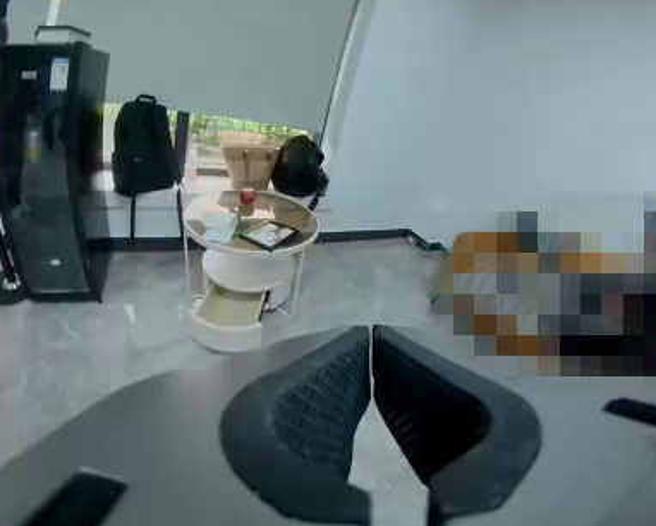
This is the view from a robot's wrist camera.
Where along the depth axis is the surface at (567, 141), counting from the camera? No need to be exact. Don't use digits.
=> one hundred fifteen centimetres
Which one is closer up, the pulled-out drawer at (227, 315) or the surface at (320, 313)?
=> the pulled-out drawer at (227, 315)
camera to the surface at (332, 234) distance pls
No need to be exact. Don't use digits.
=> two hundred eleven centimetres
